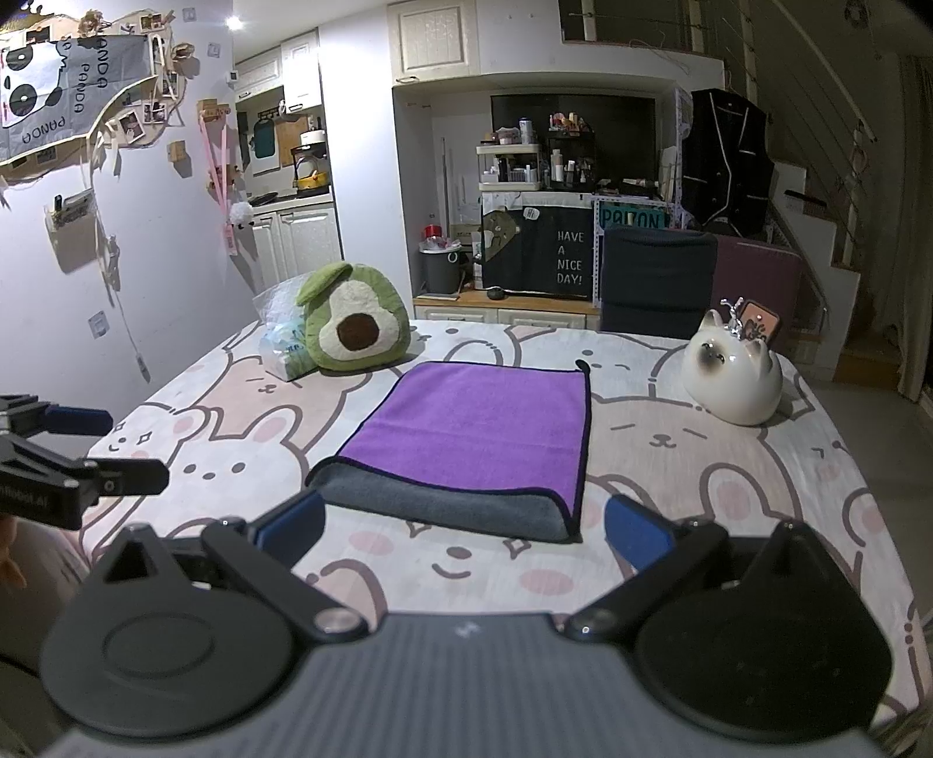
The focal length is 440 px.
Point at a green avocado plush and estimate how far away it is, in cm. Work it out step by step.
Pixel: (354, 311)
Edge pixels: (305, 325), (403, 304)
Size in pixels = sqrt((403 - 305)**2 + (325 - 304)**2) = 100 px
Real size ~ 17.4 cm
Distance from the camera = focal length * real size / size in pixels = 440 * 17.4 / 100 = 76.6 cm
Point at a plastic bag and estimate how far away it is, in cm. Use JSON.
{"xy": [283, 351], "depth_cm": 69.3}
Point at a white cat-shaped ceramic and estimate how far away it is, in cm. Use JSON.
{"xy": [733, 377], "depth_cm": 50.9}
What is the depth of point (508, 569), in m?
0.383
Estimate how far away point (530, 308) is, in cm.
235.7
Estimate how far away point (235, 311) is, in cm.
129.5
